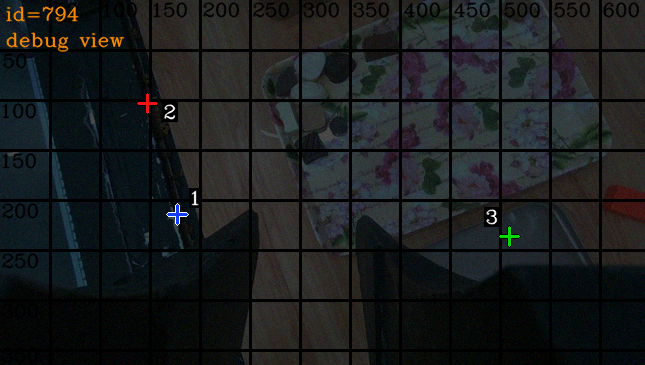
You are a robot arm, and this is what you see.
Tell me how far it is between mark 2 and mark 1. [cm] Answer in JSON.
{"answer_cm": 13.6}
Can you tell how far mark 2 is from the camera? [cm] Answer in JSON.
{"answer_cm": 38.1}
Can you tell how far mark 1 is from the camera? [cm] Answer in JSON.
{"answer_cm": 36.2}
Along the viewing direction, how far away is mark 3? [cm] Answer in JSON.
{"answer_cm": 31.5}
